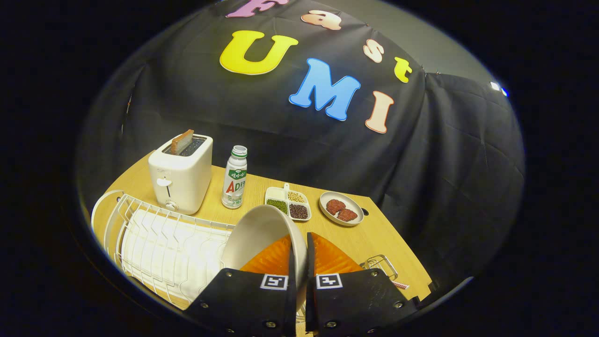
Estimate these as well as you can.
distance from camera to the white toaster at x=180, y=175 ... 0.234 meters
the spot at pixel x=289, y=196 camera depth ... 0.529 meters
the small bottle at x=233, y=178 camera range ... 0.334 meters
